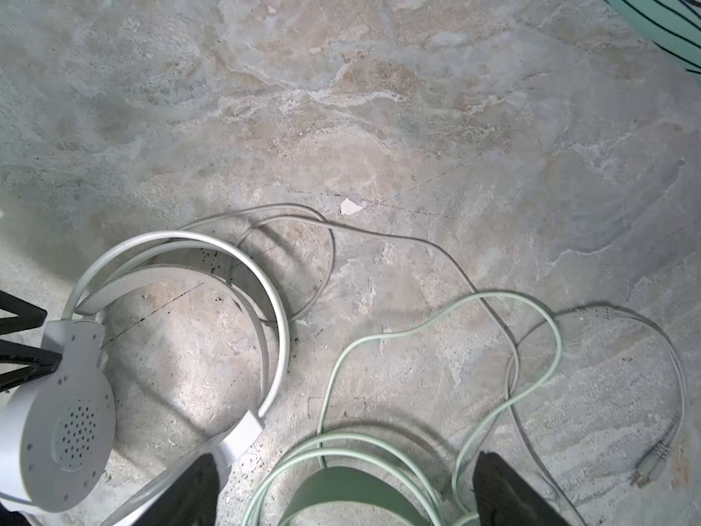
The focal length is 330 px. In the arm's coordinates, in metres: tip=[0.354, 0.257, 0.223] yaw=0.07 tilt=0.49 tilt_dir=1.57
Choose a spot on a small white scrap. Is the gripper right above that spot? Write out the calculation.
Small white scrap: pixel (350, 208)
Going straight down, the gripper lands at: (333, 347)
Offset right in the picture ≈ 0.016 m
Offset up in the picture ≈ 0.125 m
Picture right, in the arm's axes = (cos(yaw), sin(yaw)) = (cos(0.07), sin(0.07)) = (0.998, 0.070)
Picture up, in the arm's axes = (-sin(yaw), cos(yaw)) = (-0.070, 0.998)
Move = offset right · picture right + offset up · picture up = 0.016 · (0.998, 0.070) + 0.125 · (-0.070, 0.998) = (0.007, 0.126) m
Target = tip + move = (0.354, 0.257) + (0.007, 0.126) = (0.361, 0.383) m
Length of the move = √(0.007² + 0.126²) = 0.126 m
Lined up (within 0.02 m)? 0.126 ≥ 0.02, so no
